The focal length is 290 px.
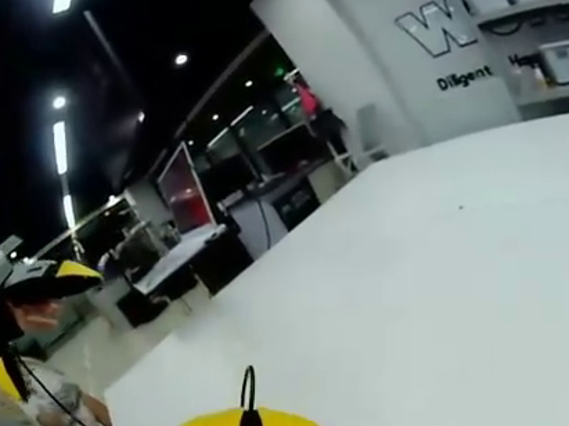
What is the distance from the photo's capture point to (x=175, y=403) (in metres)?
0.310

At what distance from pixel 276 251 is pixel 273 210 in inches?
62.36

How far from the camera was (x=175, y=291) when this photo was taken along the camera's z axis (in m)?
3.639

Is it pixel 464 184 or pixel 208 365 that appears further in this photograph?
pixel 464 184

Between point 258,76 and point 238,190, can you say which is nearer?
point 238,190

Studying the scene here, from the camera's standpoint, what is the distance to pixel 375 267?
1.336 feet

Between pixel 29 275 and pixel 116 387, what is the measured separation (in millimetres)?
368

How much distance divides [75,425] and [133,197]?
14.423ft

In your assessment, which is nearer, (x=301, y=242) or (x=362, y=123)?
(x=301, y=242)

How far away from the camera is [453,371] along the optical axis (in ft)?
0.601

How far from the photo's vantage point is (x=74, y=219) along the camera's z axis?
152.33 inches

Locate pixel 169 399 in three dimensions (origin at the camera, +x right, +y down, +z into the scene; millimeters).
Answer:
(-157, 256, 324)

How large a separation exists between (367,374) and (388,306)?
0.099 meters

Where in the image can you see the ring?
[248, 389]

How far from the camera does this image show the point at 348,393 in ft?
0.718

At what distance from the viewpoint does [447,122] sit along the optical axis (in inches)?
40.66

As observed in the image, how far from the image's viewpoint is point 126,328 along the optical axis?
339.9 centimetres

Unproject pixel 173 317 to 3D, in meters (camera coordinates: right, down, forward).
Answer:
(-1.260, 1.173, 3.016)
